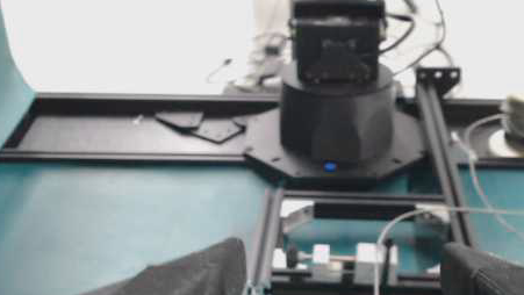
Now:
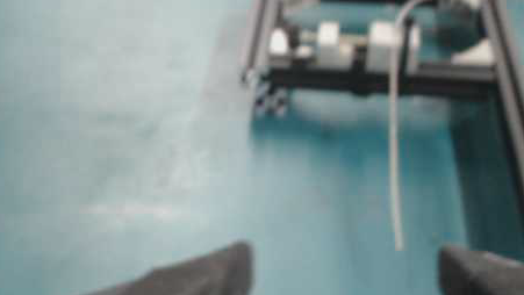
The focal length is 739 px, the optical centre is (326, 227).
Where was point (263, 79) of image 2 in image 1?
[265, 292]
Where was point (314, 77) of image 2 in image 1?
[309, 290]
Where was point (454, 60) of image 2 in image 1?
[429, 272]
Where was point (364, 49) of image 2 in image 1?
[351, 266]
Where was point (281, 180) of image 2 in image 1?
out of view
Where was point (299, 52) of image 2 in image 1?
[296, 268]
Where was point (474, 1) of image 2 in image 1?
[445, 216]
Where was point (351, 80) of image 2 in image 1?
[341, 292]
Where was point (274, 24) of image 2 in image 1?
[276, 242]
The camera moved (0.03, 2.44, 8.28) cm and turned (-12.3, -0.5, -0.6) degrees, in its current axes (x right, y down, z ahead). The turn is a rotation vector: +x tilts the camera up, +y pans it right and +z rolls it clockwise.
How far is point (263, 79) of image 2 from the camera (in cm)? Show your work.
Match in image 1: (265, 292)
Lens distortion: small
Without the rotation = (265, 292) rotated by (12.3, 0.5, 0.6) degrees = (271, 132)
Parallax in y = 132 - 79 = 53 px
Pixels from centre = 132 - 227 = -95 px
Depth = (focal length · move down - pixels from centre · move ahead) / parallax = (739 · 2.44 - (-95) · 8.28) / 53 = (1803.16 - (-786.6)) / 53 = 2589.76 / 53 = 48.9 cm
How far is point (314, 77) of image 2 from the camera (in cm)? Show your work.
Match in image 1: (309, 290)
Lens distortion: small
Without the rotation = (309, 290) rotated by (12.3, 0.5, 0.6) degrees = (316, 131)
Parallax in y = 131 - 77 = 54 px
Pixels from centre = 131 - 227 = -96 px
Depth = (focal length · move down - pixels from centre · move ahead) / parallax = (739 · 2.44 - (-96) · 8.28) / 54 = (1803.16 - (-794.88)) / 54 = 2598.04 / 54 = 48.1 cm
